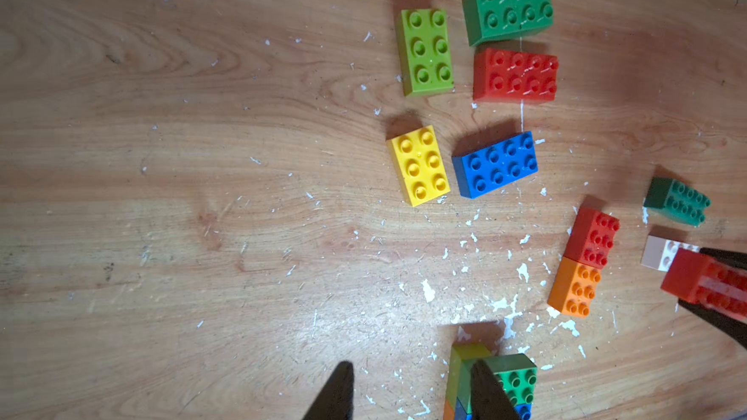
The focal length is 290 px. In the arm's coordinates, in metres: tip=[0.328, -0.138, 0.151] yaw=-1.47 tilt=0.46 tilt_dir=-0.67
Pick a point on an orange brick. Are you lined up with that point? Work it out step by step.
Orange brick: at (578, 278)
Going straight down, the gripper lands at: (355, 260)
Error right in the image ≈ 0.204 m
Error up in the image ≈ -0.031 m
Image right, in the arm's axes = (cos(yaw), sin(yaw)) = (cos(-1.47), sin(-1.47)) = (0.101, -0.995)
Image up, in the arm's axes = (-sin(yaw), cos(yaw)) = (0.995, 0.101)
Move = error right × image right + error up × image up = 0.204 × (0.101, -0.995) + (-0.031) × (0.995, 0.101) = (-0.010, -0.206) m
New position = tip + move = (0.328, -0.138) + (-0.010, -0.206) = (0.318, -0.344) m
Length of the move = √((-0.010)² + (-0.206)²) = 0.206 m
Lined up (within 0.02 m)? 0.206 ≥ 0.02, so no
